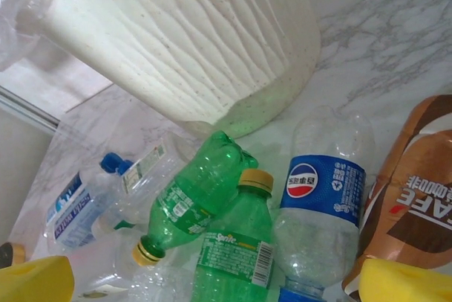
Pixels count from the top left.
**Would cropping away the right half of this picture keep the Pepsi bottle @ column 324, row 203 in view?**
No.

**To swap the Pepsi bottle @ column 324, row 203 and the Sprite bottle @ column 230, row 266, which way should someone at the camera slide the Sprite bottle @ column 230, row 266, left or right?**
Right.

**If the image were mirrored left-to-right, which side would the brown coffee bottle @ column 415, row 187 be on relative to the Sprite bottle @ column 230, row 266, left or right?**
Left.

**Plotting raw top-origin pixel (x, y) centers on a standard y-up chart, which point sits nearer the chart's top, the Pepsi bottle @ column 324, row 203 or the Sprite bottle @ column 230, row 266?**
The Sprite bottle.

